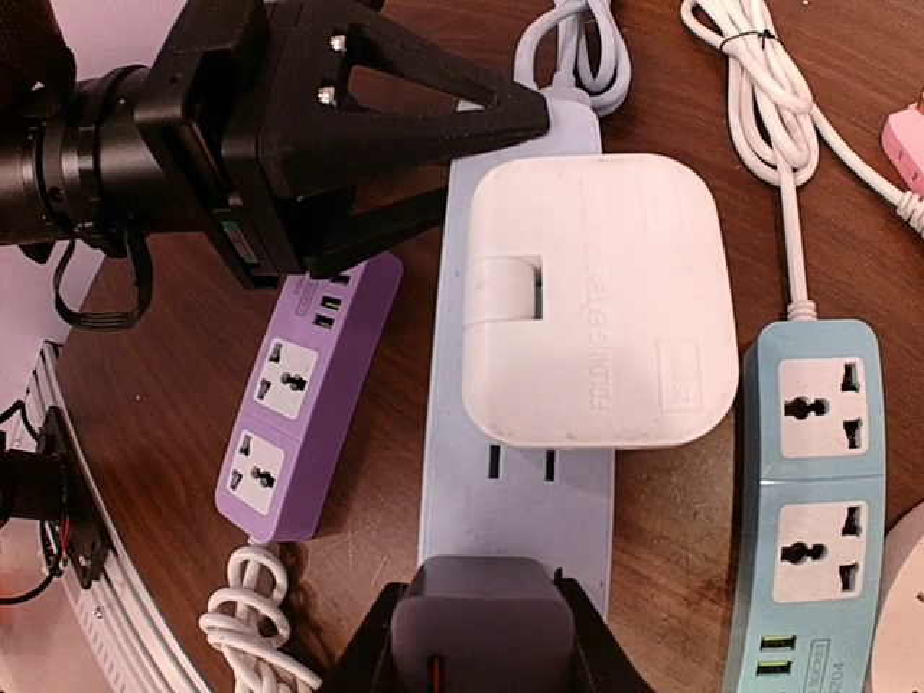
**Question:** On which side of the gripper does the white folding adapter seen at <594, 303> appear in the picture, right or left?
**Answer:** right

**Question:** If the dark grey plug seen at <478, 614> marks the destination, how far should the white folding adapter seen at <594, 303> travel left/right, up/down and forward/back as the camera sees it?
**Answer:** 22 millimetres left; 47 millimetres down; 23 millimetres back

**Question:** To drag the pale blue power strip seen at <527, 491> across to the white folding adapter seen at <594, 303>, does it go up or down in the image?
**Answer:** up

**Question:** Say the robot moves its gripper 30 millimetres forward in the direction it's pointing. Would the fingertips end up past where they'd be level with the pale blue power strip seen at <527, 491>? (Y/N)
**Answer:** Y

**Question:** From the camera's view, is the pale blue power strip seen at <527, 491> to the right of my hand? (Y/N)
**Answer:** Y

